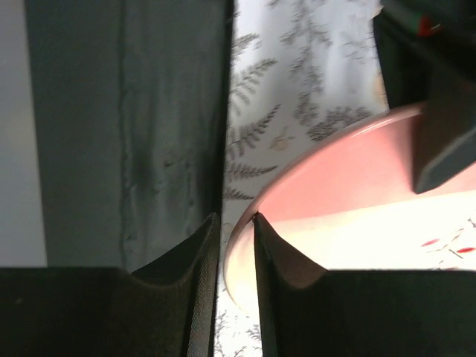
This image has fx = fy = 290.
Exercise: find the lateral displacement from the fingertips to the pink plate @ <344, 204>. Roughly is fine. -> 0.06 m to the right.
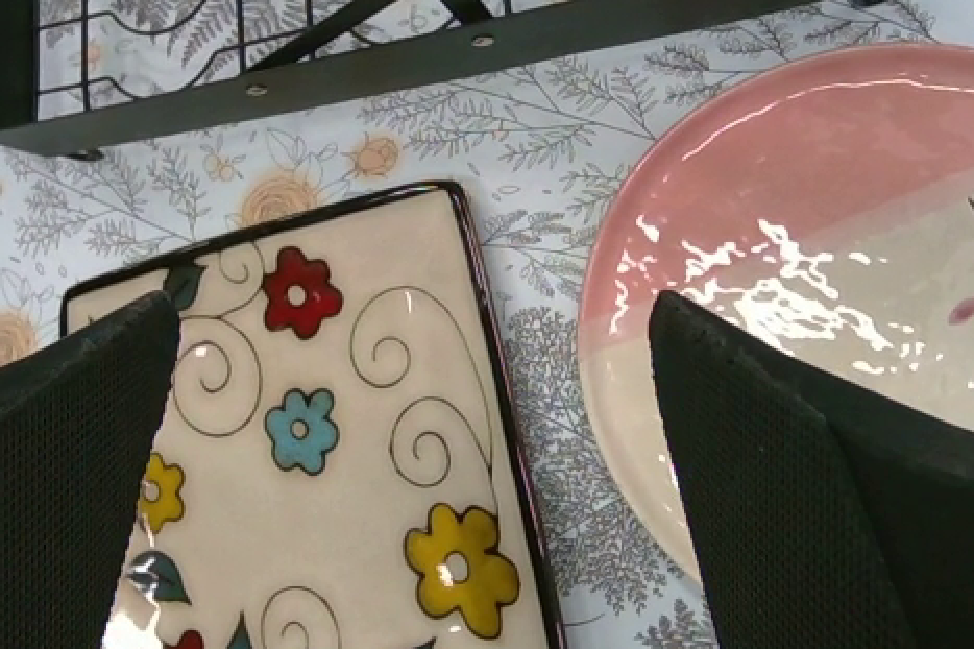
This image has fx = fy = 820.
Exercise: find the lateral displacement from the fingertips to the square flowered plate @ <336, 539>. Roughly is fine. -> 0.03 m to the left.
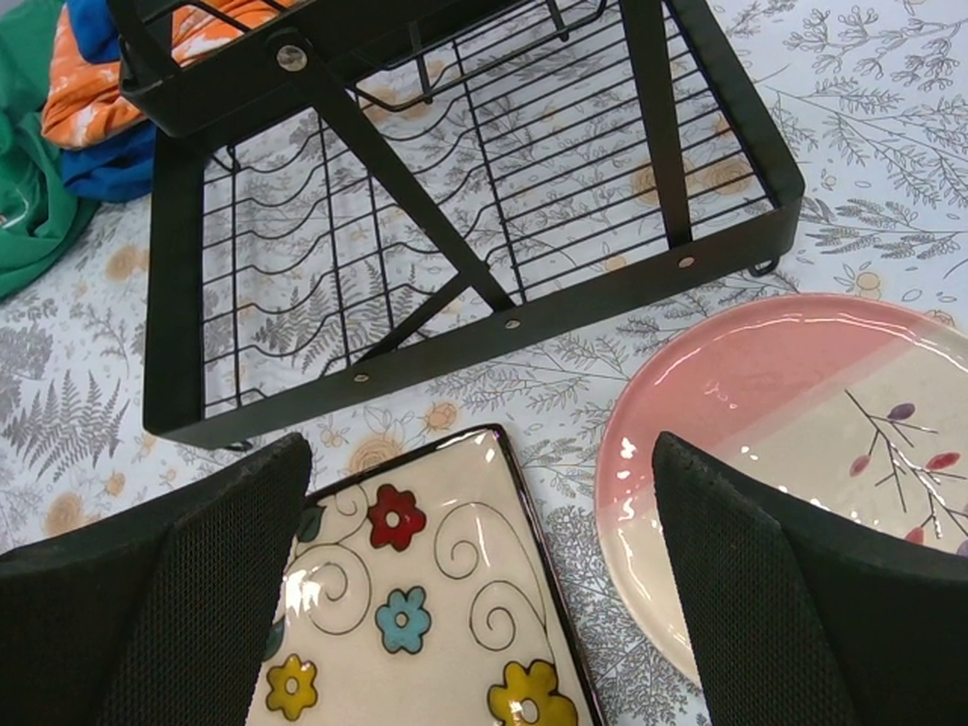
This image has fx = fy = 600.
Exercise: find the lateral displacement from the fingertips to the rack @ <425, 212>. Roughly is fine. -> 0.02 m to the left.
